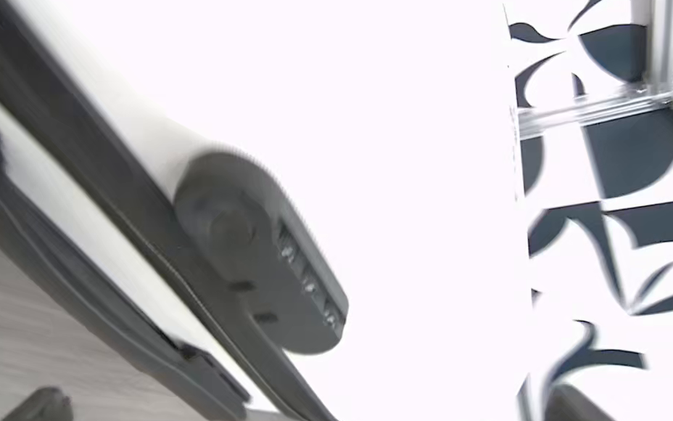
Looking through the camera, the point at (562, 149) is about 848 millimeters away.
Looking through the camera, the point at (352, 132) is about 140 millimeters away.
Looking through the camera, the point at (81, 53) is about 125 millimeters away.
